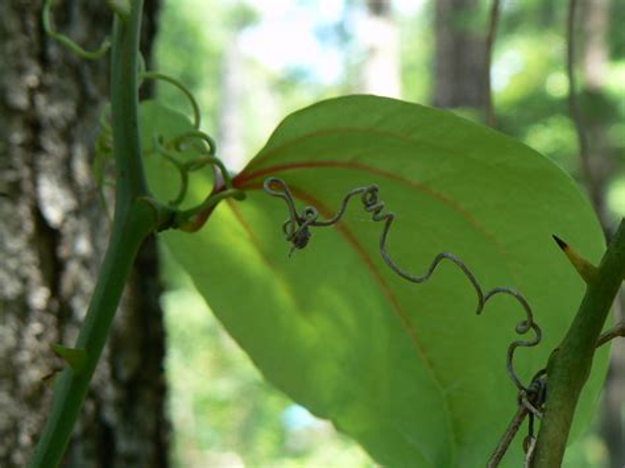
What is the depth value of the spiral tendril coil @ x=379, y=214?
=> Around 9.3 inches
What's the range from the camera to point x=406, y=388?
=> Around 10.0 inches
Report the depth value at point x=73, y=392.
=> Around 8.5 inches
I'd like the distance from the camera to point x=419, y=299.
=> Around 9.7 inches
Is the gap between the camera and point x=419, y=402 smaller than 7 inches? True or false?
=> False
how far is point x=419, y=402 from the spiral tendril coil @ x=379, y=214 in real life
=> Around 1.4 inches
